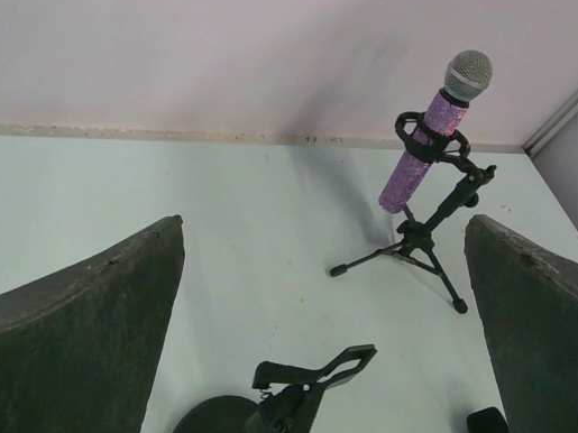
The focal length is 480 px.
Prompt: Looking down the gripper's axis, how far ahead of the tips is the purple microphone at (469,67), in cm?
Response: approx. 34.3 centimetres

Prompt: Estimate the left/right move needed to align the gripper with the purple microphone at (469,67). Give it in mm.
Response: right: 157 millimetres

